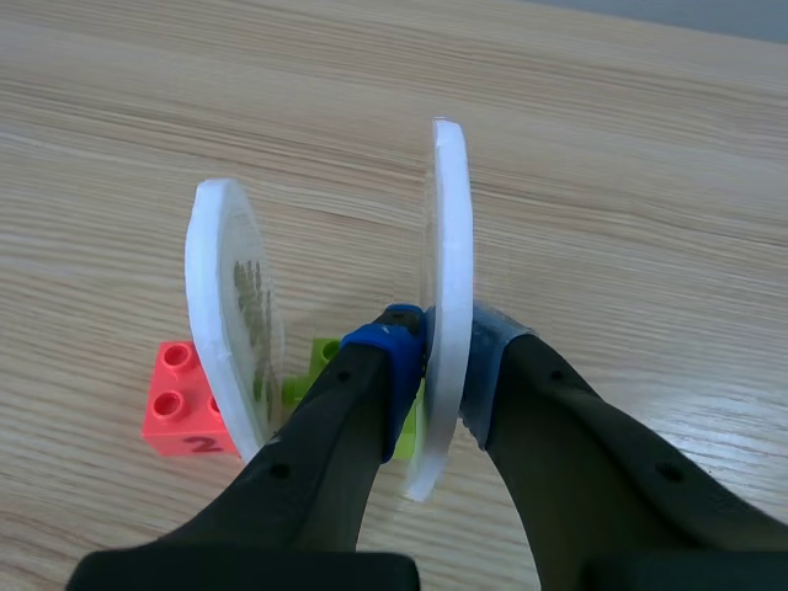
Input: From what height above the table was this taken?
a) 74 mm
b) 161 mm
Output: b
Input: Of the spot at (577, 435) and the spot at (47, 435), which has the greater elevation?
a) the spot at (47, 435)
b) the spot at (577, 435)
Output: b
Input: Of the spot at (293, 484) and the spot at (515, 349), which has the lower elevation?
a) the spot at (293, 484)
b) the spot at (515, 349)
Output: b
